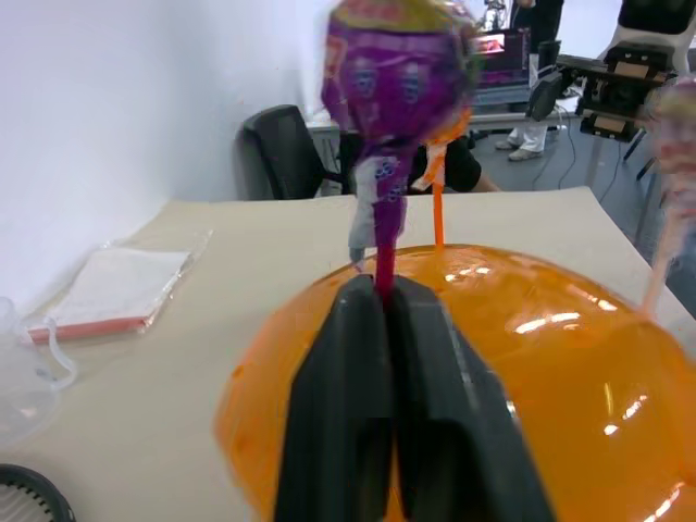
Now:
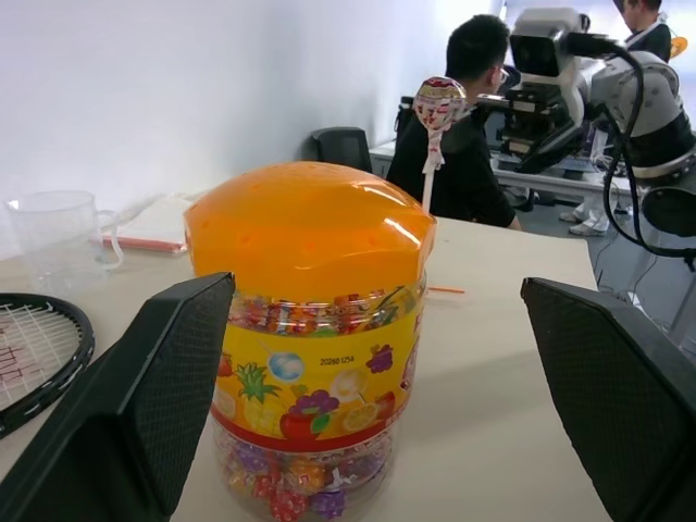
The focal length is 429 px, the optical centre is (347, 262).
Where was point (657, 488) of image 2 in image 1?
on the gripper
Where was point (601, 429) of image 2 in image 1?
on the gripper
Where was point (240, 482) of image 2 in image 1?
out of view
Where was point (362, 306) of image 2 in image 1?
out of view
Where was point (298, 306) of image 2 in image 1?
out of view
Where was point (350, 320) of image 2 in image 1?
out of view
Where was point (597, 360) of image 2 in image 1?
on the gripper
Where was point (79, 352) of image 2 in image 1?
out of view
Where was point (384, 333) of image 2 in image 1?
out of view
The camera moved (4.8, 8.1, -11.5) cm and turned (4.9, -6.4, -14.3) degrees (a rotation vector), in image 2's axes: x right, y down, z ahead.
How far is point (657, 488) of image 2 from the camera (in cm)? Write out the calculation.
Same point in image 1: it moves with the camera, so can't triangulate
Estimated depth ≈ 6.0 cm
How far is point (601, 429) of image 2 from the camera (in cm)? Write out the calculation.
Same point in image 1: it moves with the camera, so can't triangulate
Estimated depth ≈ 7.0 cm
